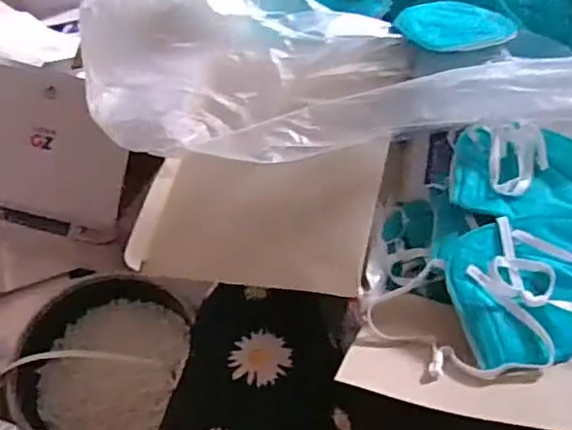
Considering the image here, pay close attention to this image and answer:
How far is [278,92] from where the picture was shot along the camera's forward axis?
0.527m

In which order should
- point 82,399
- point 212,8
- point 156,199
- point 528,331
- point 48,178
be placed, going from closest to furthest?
point 528,331 → point 212,8 → point 156,199 → point 82,399 → point 48,178

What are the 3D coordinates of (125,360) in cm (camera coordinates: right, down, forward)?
(-21.1, 19.1, 83.3)

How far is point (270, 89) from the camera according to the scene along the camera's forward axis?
1.725ft

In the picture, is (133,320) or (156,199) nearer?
(156,199)

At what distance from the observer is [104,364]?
830 mm

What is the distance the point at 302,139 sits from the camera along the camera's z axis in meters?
0.493

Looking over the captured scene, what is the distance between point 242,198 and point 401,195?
145 millimetres

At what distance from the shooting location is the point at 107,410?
0.816 m

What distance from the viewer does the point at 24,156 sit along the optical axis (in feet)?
3.172

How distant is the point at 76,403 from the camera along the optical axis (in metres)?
0.816

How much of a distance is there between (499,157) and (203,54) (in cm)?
24.7

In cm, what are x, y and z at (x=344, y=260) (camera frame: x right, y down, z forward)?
(4.5, 3.4, 47.5)

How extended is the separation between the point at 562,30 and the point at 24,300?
0.872m

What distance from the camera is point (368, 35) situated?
0.554 m

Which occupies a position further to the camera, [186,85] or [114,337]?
[114,337]

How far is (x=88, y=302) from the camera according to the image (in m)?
0.874

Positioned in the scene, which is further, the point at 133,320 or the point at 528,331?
the point at 133,320

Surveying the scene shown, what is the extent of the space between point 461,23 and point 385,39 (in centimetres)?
6.9

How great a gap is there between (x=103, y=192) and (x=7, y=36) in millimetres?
463

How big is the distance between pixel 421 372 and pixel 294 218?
0.543ft

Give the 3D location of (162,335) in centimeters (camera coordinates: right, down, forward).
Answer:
(-16.7, 16.3, 85.8)

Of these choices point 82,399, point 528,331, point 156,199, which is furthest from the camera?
point 82,399
